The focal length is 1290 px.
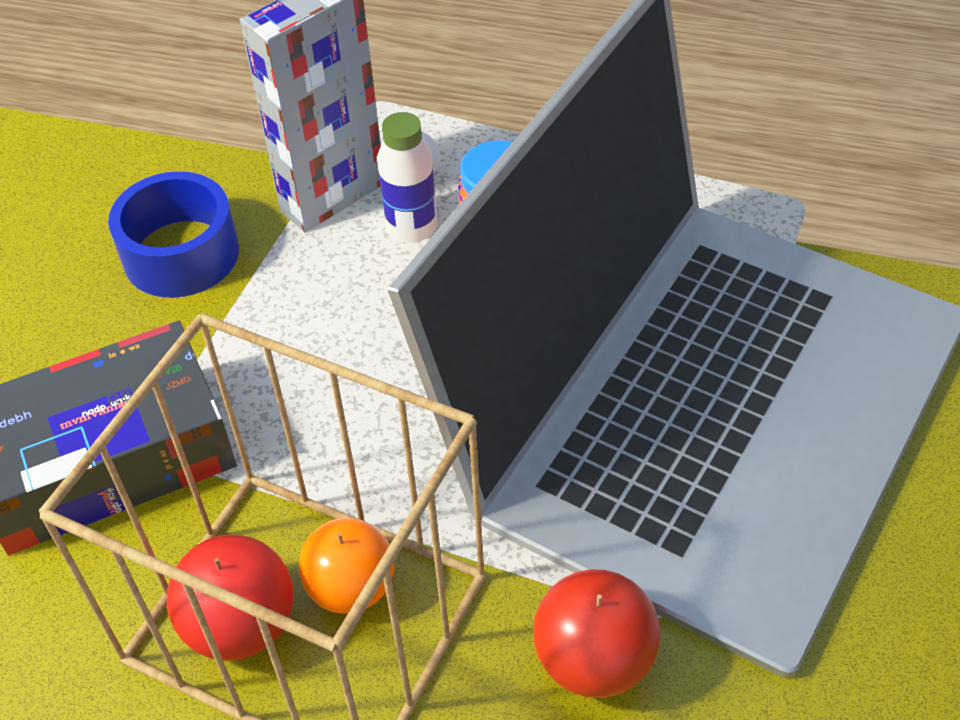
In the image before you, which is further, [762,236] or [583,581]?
[762,236]

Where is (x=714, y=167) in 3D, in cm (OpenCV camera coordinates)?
(37.9, -31.1, 209.1)

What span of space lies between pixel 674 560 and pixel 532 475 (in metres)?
0.115

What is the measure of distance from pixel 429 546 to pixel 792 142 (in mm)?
1442

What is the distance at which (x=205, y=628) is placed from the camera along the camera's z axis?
706 mm

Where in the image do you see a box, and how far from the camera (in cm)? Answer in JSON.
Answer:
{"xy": [315, 104], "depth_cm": 98.6}

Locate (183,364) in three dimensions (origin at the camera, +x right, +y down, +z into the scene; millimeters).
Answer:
(-208, 3, 907)

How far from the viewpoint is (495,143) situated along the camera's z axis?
97.9 cm

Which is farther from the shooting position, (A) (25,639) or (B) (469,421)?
(A) (25,639)

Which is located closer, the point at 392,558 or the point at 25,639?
the point at 392,558

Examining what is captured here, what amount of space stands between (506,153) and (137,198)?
0.375 m

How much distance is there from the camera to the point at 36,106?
224.0 cm

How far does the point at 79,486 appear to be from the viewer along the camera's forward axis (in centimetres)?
86.4

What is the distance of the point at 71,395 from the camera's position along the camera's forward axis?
2.929 feet

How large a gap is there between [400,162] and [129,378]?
0.263m

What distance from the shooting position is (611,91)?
886 mm

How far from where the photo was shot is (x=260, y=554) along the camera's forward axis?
80.4cm

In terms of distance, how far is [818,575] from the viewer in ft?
2.760
